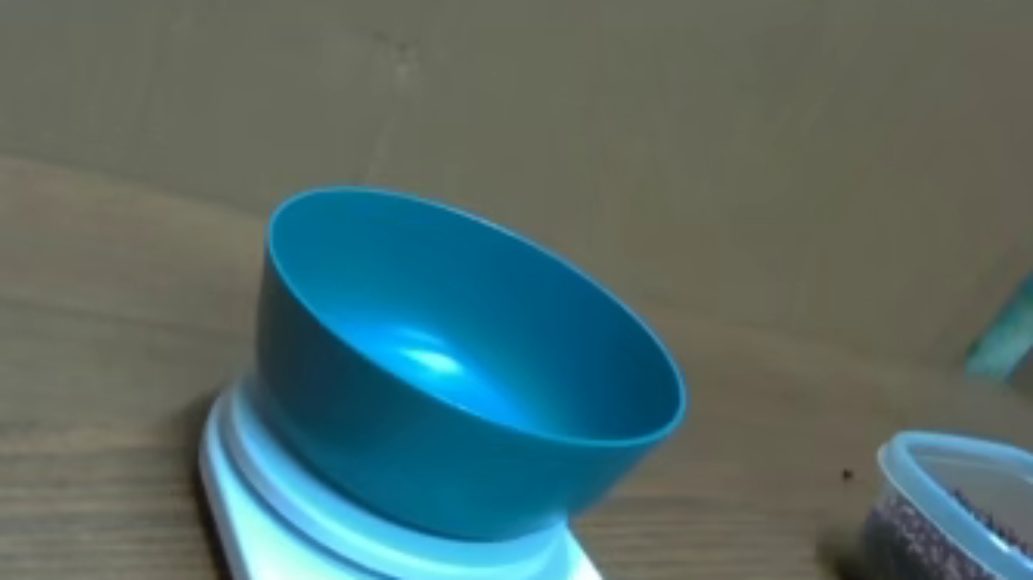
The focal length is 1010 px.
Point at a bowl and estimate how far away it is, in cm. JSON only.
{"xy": [510, 348], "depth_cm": 45.6}
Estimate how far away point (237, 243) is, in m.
0.592
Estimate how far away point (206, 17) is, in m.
0.576
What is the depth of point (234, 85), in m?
0.605
